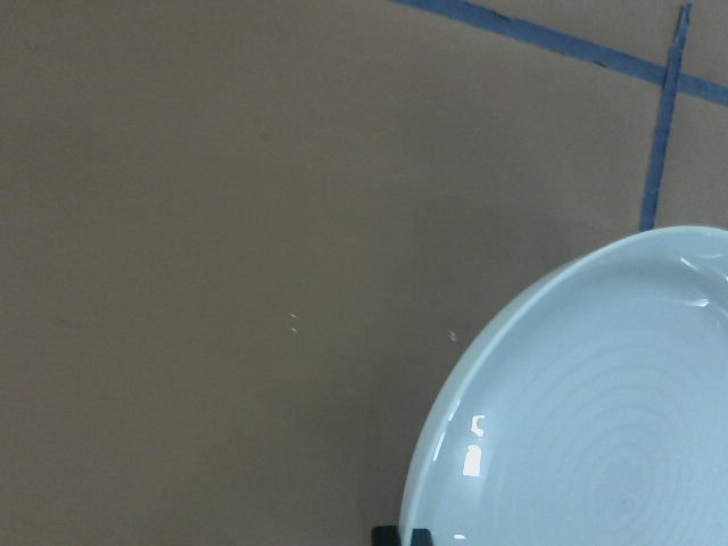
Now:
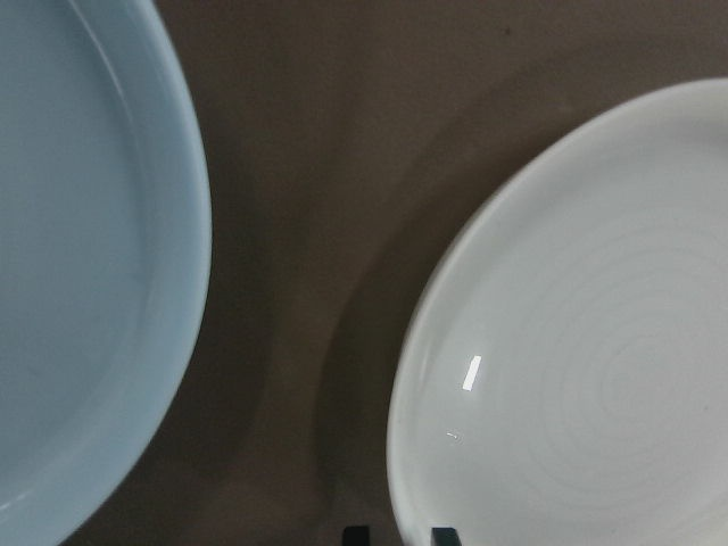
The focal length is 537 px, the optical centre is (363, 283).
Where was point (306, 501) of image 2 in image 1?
out of view
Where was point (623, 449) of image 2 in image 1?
out of view
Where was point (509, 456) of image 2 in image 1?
out of view
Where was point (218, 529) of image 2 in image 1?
out of view
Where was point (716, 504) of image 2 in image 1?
out of view
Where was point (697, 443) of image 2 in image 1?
out of view
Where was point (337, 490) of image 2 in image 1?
out of view
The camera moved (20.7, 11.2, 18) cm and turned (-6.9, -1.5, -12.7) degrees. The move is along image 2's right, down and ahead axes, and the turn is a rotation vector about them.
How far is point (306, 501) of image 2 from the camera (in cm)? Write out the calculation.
Match in image 1: out of view, so can't triangulate
Depth ≈ 15.7 cm
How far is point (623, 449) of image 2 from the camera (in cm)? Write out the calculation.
Match in image 1: out of view, so can't triangulate
Depth ≈ 17.0 cm
